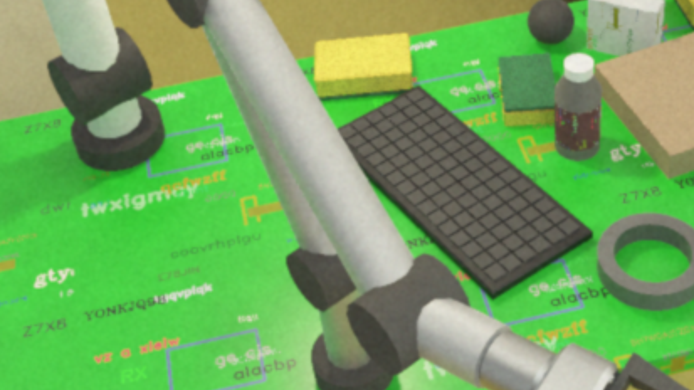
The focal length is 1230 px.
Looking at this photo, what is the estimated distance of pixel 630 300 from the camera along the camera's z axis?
1.179 meters

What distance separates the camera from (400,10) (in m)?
2.908

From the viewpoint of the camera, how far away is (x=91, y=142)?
139.1 centimetres

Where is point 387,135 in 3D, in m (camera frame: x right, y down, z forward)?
(0.045, -0.067, 1.370)

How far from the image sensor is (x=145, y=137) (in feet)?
4.560

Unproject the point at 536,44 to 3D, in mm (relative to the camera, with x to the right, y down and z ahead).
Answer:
(230, -182, 1479)

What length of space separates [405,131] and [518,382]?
0.630 m

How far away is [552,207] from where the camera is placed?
1.265 metres

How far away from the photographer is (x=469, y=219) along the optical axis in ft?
4.156

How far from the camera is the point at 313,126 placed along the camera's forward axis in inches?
34.41

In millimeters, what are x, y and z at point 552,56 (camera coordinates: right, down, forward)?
(245, -166, 1460)

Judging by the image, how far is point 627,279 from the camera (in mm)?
1178

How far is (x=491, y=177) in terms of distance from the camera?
130.7cm
